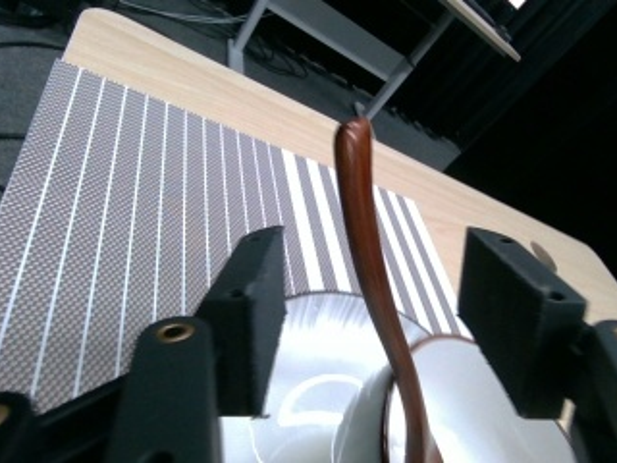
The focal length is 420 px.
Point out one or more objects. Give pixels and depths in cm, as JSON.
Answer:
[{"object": "brown spoon", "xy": [373, 269], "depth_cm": 11.9}]

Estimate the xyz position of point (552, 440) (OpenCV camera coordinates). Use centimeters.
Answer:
(10.6, 9.1, 17.3)

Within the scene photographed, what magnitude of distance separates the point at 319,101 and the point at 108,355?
2.09 m

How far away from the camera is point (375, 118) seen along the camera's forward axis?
7.923ft

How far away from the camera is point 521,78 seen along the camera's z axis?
2471 millimetres

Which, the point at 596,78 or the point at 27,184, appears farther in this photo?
the point at 596,78

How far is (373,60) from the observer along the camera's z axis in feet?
6.76

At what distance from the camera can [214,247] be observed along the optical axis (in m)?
0.23

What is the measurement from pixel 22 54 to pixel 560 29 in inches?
99.18

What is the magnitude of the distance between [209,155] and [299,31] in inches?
86.19

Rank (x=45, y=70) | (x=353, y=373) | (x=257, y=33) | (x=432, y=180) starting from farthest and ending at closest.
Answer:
(x=257, y=33) → (x=45, y=70) → (x=432, y=180) → (x=353, y=373)

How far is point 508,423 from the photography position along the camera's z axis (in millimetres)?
180

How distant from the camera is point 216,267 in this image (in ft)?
0.74

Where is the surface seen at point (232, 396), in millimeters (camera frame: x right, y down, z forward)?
(-14, 30, 76)

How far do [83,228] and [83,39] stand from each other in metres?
0.16

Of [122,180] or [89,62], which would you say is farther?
[89,62]

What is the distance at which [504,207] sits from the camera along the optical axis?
1.833 ft

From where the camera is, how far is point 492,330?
8.8 centimetres
